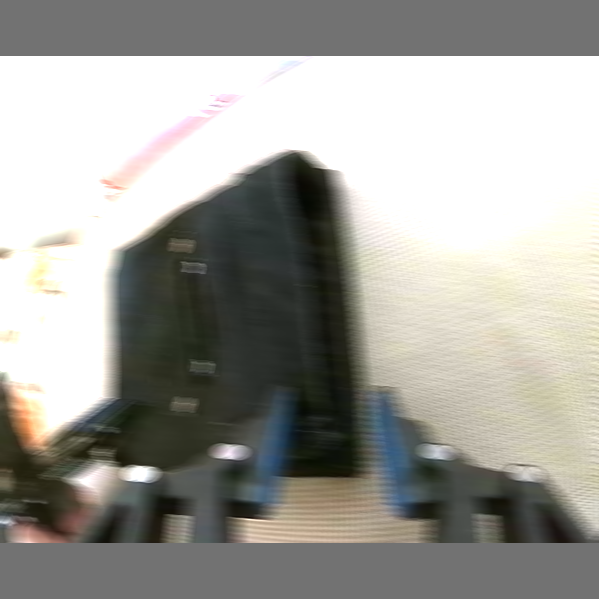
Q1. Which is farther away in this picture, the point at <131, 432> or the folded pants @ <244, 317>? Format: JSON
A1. {"value": "point at <131, 432>"}

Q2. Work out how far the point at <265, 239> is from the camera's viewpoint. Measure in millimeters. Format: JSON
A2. {"value_mm": 155}

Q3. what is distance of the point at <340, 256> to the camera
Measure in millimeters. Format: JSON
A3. {"value_mm": 164}

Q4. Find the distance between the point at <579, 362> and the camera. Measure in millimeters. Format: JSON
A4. {"value_mm": 90}

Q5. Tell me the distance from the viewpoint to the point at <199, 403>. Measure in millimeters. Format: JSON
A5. {"value_mm": 170}

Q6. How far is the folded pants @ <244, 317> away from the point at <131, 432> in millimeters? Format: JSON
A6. {"value_mm": 162}

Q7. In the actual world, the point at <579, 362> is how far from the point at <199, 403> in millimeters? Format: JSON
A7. {"value_mm": 206}

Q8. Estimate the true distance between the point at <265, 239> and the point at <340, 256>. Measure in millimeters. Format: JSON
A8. {"value_mm": 42}

